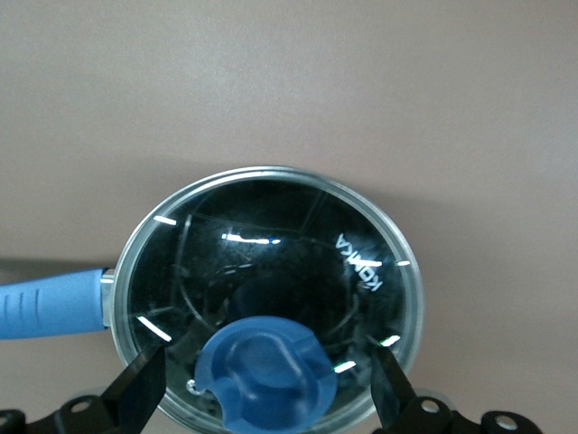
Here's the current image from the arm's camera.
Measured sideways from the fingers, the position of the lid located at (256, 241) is 1.1 centimeters left.
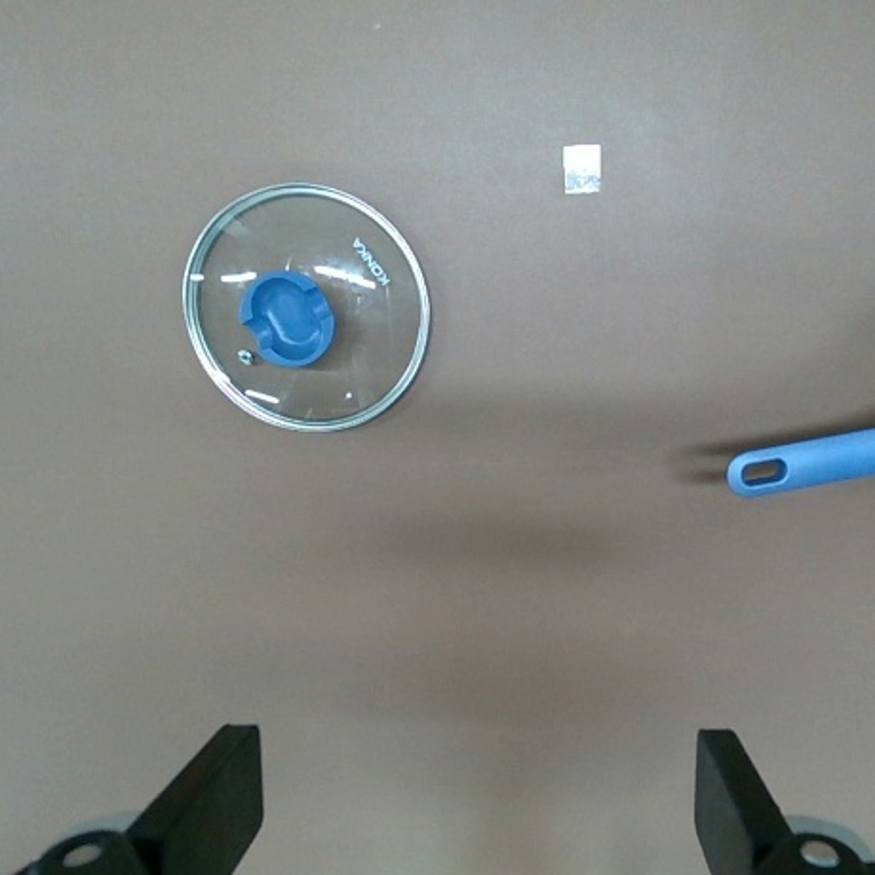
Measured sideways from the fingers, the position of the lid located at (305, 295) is 13.3 centimeters left.
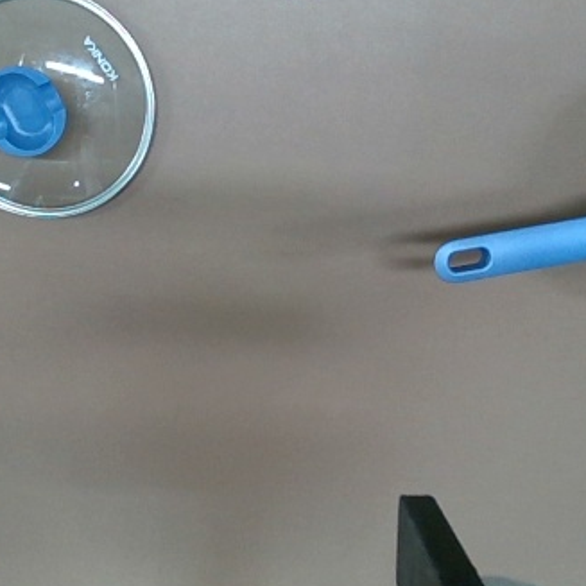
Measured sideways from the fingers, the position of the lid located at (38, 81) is 12.6 centimeters left.
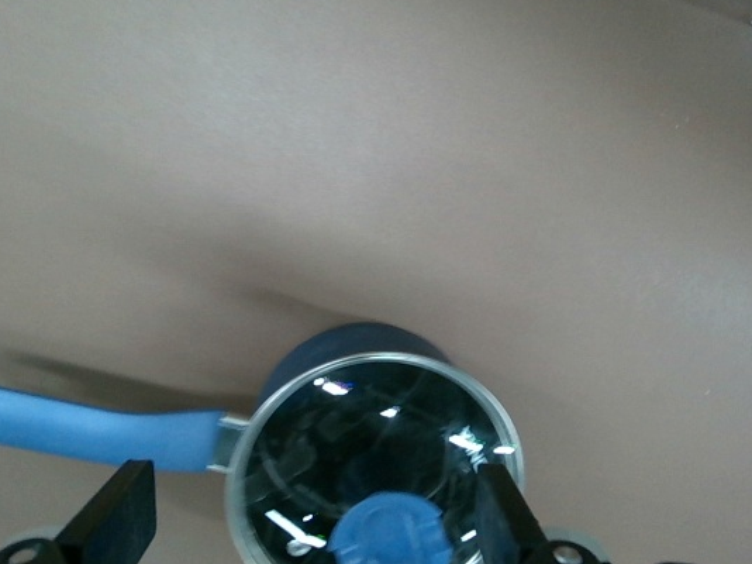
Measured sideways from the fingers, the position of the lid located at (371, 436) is 2.1 centimeters right.
